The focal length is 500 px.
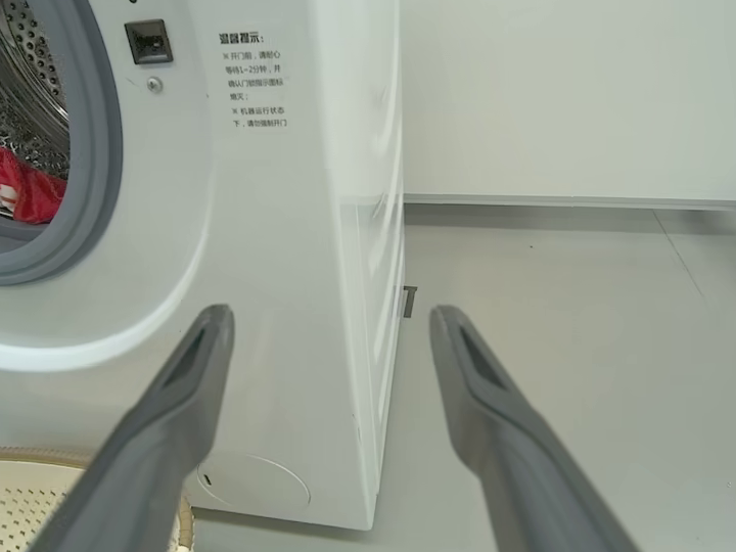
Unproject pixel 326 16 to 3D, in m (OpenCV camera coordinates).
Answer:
(-0.020, -0.120, 0.242)

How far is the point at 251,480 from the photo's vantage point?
1.513 ft

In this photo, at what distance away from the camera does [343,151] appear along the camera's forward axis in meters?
0.283

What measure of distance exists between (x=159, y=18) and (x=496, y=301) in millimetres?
679

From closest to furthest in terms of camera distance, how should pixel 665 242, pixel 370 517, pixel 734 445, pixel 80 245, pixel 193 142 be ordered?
pixel 193 142
pixel 80 245
pixel 370 517
pixel 734 445
pixel 665 242

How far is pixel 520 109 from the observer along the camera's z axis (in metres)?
0.846

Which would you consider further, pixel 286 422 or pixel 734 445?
pixel 734 445

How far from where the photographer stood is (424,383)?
68.7 centimetres

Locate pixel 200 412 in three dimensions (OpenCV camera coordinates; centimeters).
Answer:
(-2.9, 2.4, 8.6)

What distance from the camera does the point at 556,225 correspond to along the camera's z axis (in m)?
1.021

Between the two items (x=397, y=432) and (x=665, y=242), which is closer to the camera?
(x=397, y=432)

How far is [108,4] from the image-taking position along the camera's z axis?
254mm

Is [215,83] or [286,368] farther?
[286,368]

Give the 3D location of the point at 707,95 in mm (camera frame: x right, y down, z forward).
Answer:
(493, -263, 801)

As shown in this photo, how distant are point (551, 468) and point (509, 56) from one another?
82.4 cm

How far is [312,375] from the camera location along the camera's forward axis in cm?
36.8

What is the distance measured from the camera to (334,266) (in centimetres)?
31.0

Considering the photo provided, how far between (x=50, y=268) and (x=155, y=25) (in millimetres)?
200

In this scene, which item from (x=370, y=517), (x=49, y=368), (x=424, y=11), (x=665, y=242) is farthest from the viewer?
(x=665, y=242)

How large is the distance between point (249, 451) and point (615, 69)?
74.4cm

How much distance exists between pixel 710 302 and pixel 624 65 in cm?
37.4

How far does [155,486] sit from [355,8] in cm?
30.9

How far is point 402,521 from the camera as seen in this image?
52.3cm
